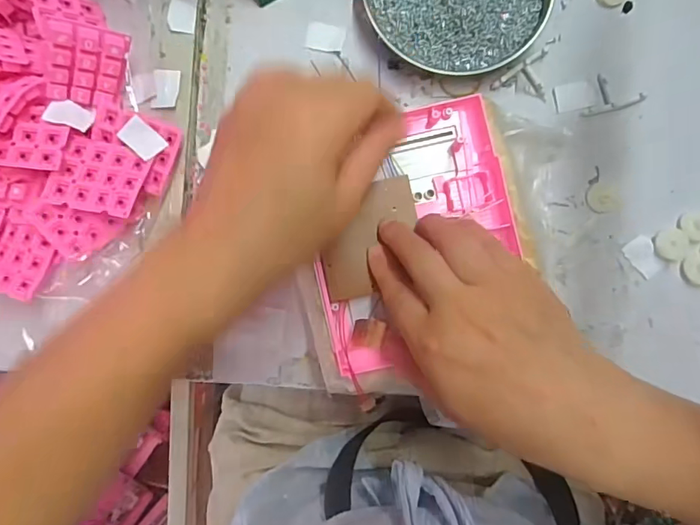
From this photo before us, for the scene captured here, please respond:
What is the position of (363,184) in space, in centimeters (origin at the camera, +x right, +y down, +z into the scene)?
(0.6, -3.9, 22.8)

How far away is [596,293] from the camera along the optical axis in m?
0.358

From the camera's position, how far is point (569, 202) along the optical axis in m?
0.354

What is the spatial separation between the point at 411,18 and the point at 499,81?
81 mm

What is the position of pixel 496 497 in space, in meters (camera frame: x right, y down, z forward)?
(0.115, 0.182, 0.382)

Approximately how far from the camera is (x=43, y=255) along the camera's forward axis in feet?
1.065

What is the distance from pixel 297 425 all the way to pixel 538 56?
353mm

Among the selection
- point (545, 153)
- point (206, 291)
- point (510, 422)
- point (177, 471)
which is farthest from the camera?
point (177, 471)

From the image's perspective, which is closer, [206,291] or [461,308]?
[206,291]

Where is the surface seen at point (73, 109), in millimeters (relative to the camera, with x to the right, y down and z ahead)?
(-190, -106, 318)

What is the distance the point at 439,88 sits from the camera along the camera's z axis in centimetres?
35.1

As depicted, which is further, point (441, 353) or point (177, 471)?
point (177, 471)

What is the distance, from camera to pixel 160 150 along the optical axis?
0.325 meters

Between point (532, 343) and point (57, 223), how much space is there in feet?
1.008

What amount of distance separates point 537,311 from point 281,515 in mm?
274

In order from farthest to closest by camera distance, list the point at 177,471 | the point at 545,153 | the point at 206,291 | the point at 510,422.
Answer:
the point at 177,471 → the point at 545,153 → the point at 510,422 → the point at 206,291

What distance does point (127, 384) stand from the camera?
22.0 cm

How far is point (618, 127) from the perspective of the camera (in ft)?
1.161

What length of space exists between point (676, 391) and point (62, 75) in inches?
18.99

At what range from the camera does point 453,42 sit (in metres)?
0.340

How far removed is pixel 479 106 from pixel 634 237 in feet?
0.523

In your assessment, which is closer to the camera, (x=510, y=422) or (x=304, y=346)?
(x=510, y=422)

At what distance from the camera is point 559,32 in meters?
0.352
